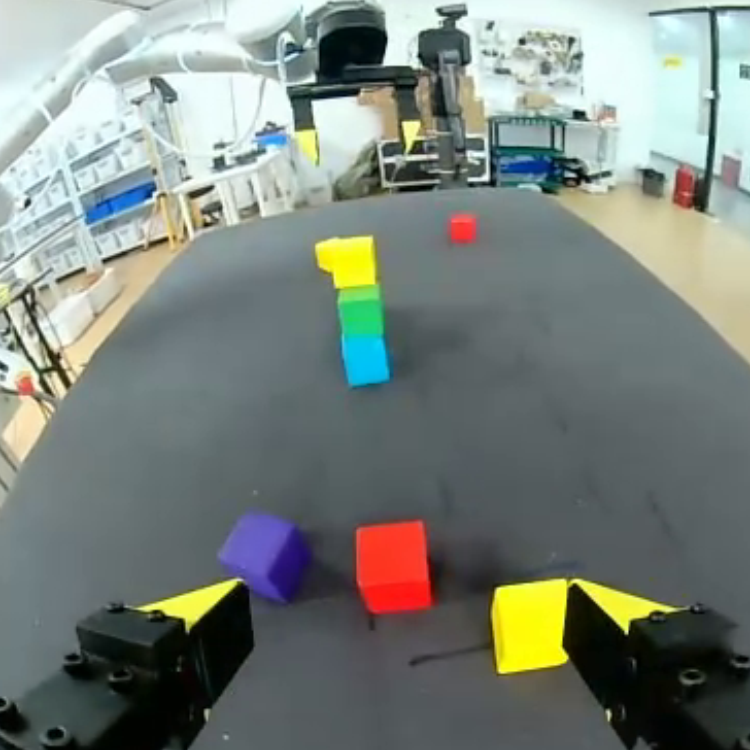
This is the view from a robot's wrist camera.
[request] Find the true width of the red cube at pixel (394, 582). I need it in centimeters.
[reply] 3.0
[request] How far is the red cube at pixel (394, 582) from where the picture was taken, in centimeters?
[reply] 16.9
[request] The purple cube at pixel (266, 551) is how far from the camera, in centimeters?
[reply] 18.1
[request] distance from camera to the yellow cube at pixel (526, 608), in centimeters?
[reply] 15.3
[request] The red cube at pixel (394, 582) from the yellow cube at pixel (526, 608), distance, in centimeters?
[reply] 5.4
